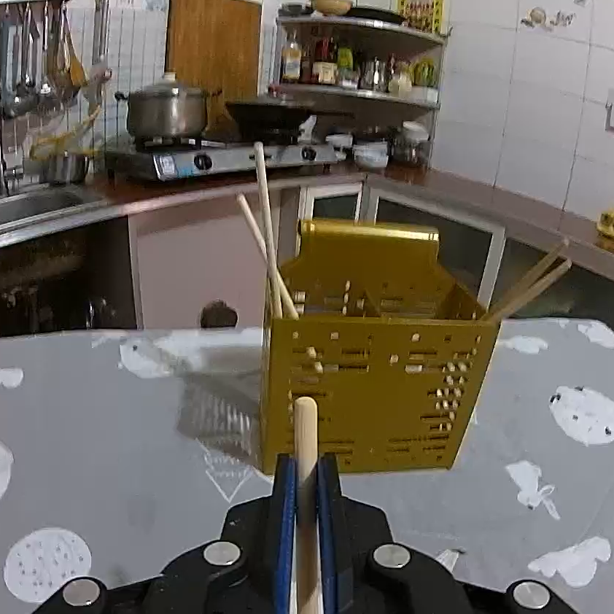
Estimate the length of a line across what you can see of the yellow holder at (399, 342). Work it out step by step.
Real size ≈ 18.3 cm
Opposite edges: (375, 471), (386, 225)
Apparent size = sqrt((386 - 375)^2 + (471 - 225)^2) = 246 px
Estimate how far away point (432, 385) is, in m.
0.298
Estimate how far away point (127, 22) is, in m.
1.144
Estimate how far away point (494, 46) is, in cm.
147.1
